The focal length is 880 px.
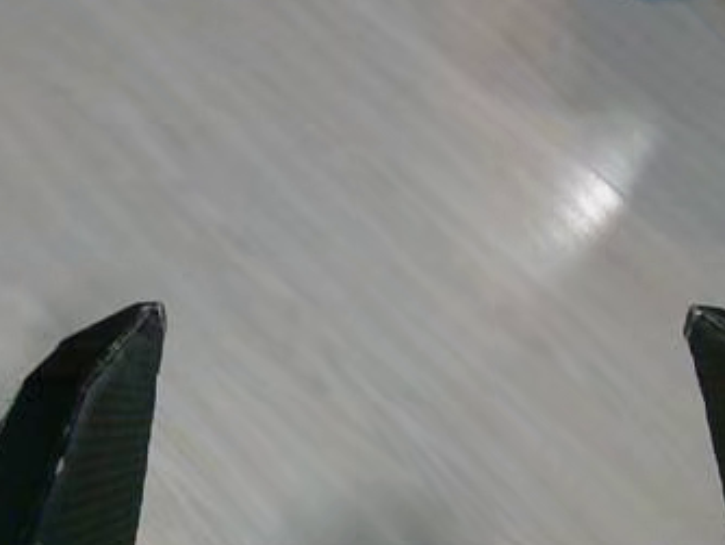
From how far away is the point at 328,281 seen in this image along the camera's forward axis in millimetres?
884

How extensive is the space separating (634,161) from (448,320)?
0.30 m

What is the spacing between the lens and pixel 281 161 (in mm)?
939

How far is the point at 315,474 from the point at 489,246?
0.30 m

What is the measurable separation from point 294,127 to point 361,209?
124 mm

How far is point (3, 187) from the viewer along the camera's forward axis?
2.909 ft

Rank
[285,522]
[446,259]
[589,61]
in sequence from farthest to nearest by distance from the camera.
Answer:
[589,61] > [446,259] > [285,522]

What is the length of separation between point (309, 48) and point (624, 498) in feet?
1.93

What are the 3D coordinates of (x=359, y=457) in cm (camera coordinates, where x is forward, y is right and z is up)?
(81.3, -0.3, -16.6)

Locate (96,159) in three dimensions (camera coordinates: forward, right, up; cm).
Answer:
(91.2, -27.7, 11.8)

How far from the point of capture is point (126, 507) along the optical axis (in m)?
0.10

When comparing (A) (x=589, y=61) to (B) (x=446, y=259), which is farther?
(A) (x=589, y=61)

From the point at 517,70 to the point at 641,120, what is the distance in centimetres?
15.6

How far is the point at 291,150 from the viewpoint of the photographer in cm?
94.6

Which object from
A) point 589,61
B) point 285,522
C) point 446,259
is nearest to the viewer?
point 285,522

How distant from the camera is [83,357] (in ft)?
0.31

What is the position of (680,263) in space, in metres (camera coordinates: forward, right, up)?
(0.945, 0.339, 0.010)

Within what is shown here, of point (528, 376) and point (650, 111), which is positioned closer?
point (528, 376)

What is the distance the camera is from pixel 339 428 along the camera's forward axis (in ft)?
2.69

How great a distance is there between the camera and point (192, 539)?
760mm

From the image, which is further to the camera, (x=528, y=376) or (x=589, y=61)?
(x=589, y=61)

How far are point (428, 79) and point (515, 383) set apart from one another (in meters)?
0.37

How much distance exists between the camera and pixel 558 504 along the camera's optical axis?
0.82 metres
